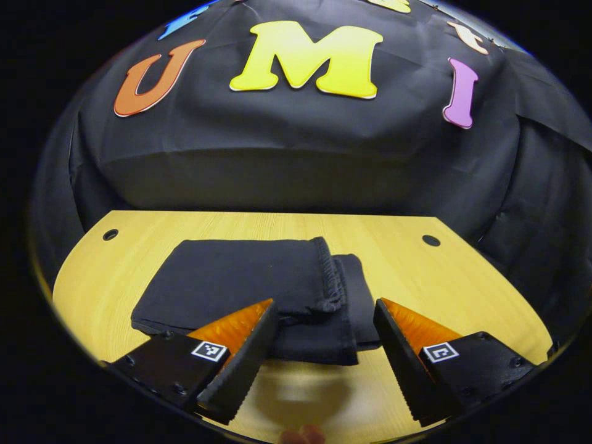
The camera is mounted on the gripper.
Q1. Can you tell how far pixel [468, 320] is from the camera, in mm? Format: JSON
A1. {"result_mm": 196}

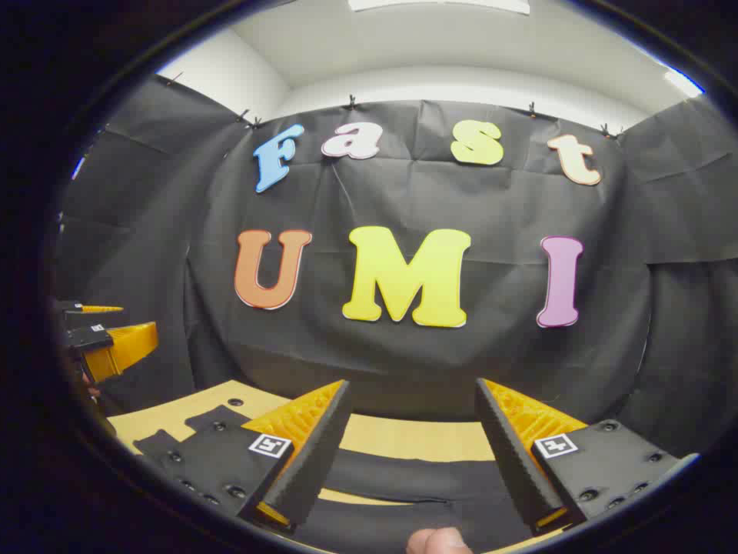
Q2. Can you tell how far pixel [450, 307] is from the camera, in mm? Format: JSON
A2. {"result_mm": 620}

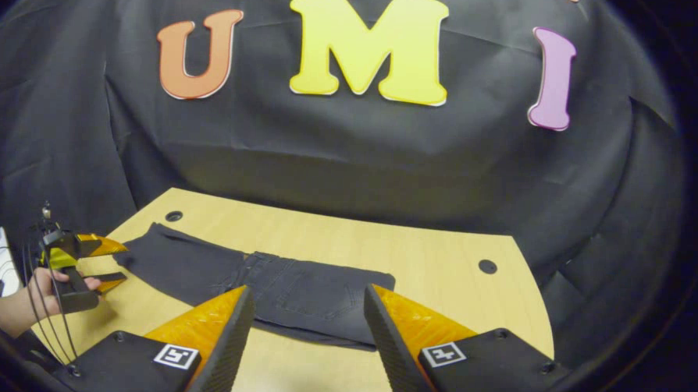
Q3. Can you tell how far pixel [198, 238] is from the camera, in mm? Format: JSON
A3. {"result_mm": 519}

